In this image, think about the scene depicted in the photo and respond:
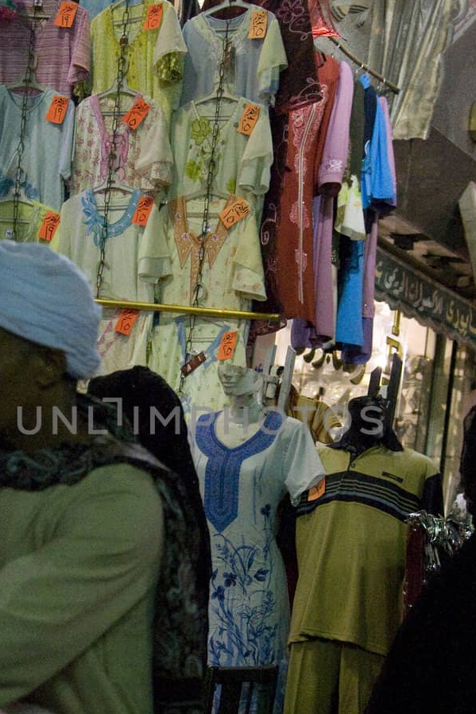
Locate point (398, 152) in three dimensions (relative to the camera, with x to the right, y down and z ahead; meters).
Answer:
(1.00, -1.27, 9.30)

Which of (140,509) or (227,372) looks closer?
(140,509)

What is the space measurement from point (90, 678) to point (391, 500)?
11.5 feet

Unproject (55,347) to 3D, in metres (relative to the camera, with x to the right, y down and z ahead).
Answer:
(-0.30, -0.02, 2.42)

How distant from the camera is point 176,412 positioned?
3711 millimetres

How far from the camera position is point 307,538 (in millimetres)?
5732

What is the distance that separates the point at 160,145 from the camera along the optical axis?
5711 millimetres

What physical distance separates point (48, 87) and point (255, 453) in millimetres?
1678

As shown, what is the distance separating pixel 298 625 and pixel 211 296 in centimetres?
132

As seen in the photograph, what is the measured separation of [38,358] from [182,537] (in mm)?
398

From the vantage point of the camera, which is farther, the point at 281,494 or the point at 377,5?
the point at 377,5

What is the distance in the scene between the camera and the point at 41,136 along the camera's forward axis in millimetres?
5845

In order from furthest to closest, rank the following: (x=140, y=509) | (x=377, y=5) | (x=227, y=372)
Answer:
(x=377, y=5) > (x=227, y=372) > (x=140, y=509)

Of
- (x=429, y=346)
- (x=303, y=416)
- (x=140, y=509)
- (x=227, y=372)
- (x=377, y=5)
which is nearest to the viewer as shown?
(x=140, y=509)

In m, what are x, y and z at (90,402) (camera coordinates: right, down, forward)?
(-0.26, 0.08, 2.58)

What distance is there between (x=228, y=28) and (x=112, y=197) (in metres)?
0.83

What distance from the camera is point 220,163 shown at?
5.79 m

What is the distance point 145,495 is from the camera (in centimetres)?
242

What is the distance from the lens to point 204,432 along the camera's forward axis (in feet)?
18.6

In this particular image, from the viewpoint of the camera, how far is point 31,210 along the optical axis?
5742mm

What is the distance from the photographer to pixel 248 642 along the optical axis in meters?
5.60

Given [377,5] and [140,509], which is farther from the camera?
[377,5]

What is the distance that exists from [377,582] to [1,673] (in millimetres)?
3545
